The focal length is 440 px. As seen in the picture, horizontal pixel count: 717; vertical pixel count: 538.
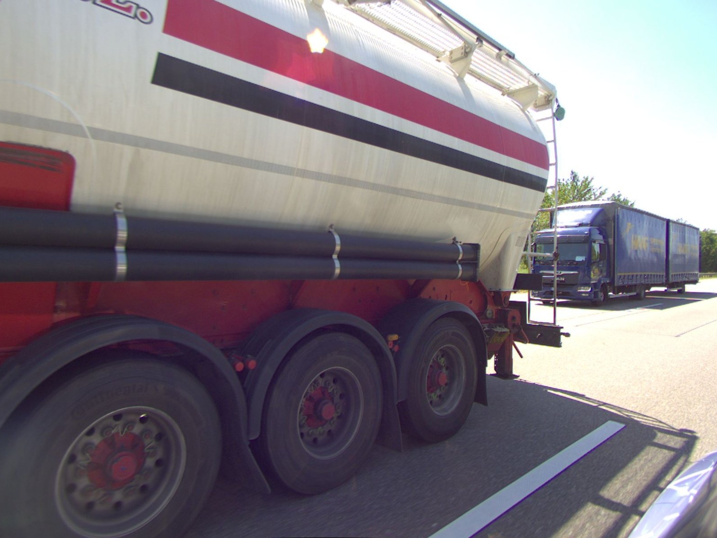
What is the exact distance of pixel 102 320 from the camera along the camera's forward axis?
2.42 m

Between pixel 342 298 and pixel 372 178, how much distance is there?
1066mm

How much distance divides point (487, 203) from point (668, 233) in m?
23.9

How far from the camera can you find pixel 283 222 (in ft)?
9.88

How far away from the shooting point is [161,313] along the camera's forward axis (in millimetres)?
2570

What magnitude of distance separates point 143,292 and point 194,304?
410 millimetres

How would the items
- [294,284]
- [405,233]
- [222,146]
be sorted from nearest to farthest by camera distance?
[222,146]
[294,284]
[405,233]

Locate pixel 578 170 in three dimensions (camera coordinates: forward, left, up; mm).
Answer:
(46228, -21916, 9497)

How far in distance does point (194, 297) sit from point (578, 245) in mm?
19674

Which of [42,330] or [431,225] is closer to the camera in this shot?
[42,330]

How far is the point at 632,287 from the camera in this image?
2113cm

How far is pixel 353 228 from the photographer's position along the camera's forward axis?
11.4 feet

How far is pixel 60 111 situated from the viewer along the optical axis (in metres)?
1.80

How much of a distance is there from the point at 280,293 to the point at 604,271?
57.5 feet

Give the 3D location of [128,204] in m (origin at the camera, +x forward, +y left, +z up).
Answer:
(2.25, 1.21, 0.33)

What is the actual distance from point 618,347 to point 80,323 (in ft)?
28.3

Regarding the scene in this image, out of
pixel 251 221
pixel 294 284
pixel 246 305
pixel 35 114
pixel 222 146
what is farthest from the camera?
pixel 294 284

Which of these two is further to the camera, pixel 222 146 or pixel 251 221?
pixel 251 221

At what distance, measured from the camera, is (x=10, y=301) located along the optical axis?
2.13 meters

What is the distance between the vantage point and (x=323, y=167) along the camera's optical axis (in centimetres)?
285

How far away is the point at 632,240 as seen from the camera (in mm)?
19216

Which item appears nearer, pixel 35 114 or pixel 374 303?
pixel 35 114

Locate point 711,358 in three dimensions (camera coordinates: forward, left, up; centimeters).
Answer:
(747, -554, -136)
